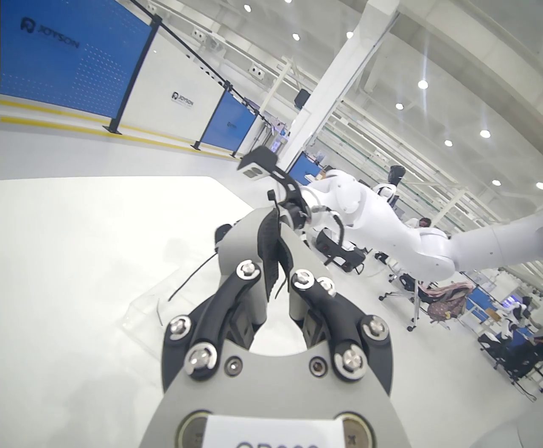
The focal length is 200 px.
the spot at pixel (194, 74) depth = 2297 mm
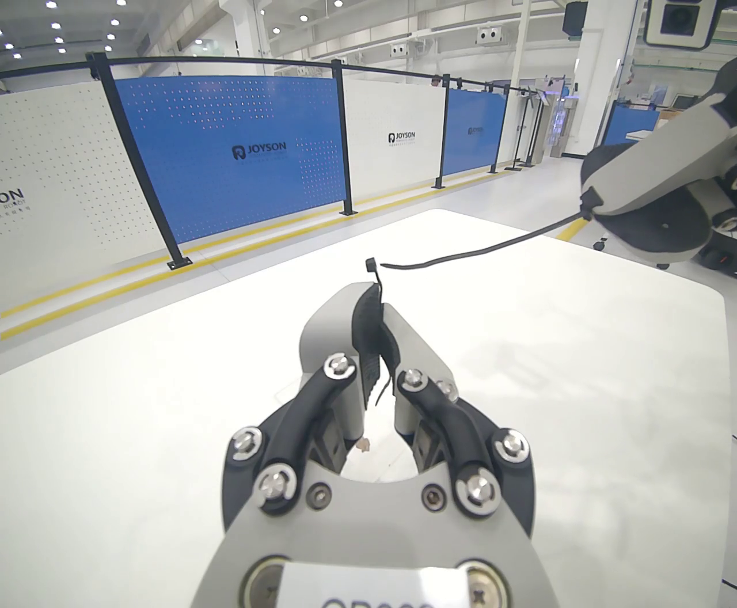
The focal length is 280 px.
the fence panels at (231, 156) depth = 1676 mm
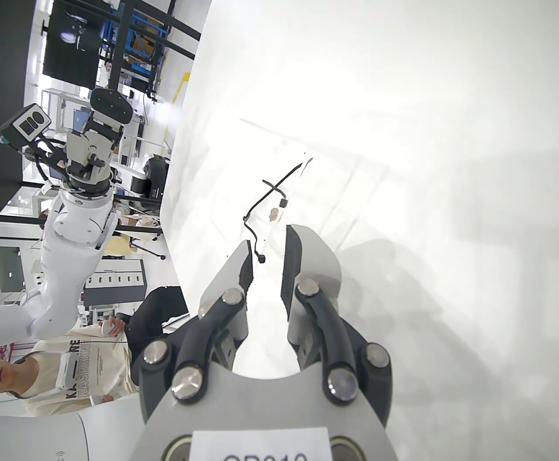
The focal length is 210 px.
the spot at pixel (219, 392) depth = 61 mm
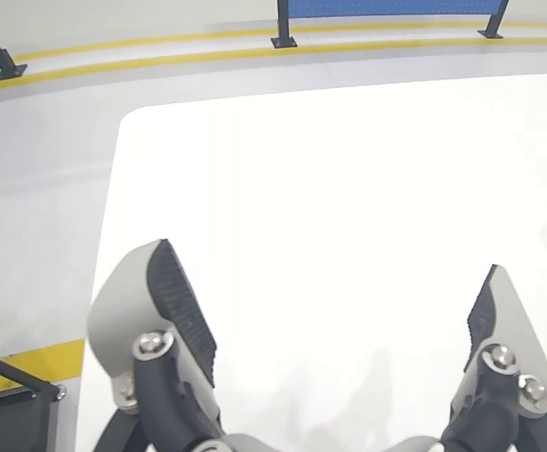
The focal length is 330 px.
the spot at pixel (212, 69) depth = 1762 mm
